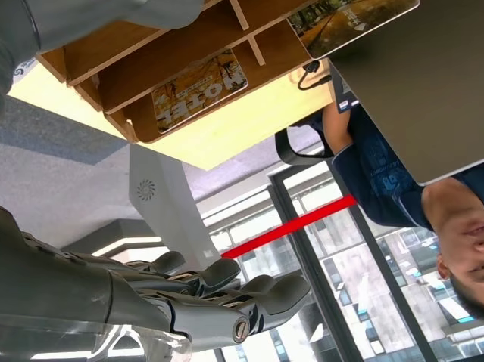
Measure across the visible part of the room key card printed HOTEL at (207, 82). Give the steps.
Physical size ≈ 5.4 cm
Opposite edges: (155, 112), (239, 65)
Size in the image = √((239 − 155)² + (112 − 65)²) = 96 px
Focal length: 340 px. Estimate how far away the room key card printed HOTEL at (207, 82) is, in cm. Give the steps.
Distance = focal length × physical size ÷ size in the image = 340 × 5.4 ÷ 96 = 19.1 cm
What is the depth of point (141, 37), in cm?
18.2
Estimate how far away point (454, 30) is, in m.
0.385
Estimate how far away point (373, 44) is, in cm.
44.5
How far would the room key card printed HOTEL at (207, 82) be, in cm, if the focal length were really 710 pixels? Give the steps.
Distance = focal length × physical size ÷ size in the image = 710 × 5.4 ÷ 96 = 39.9 cm
